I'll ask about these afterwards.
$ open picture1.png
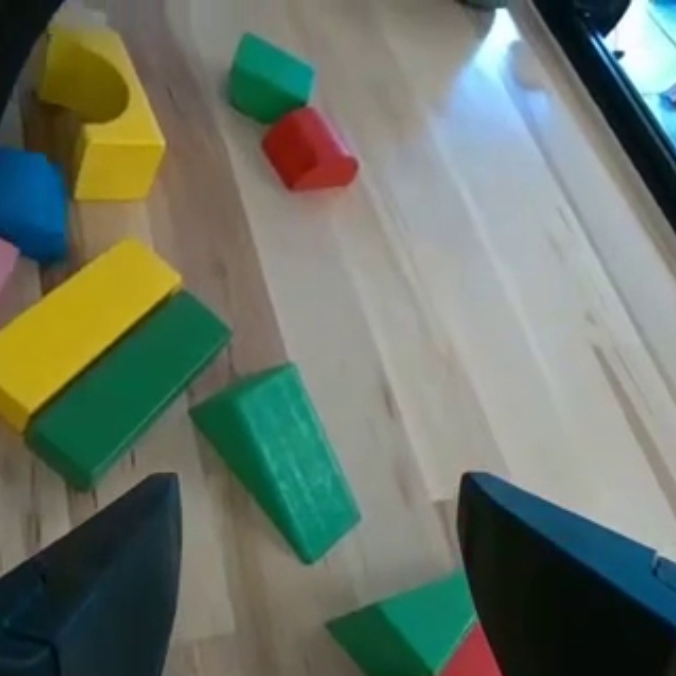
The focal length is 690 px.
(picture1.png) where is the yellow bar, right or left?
Left

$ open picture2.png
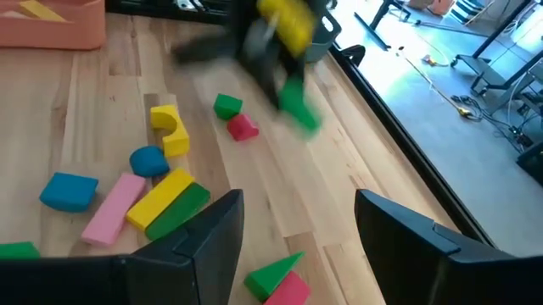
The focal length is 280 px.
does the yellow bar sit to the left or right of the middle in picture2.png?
Left

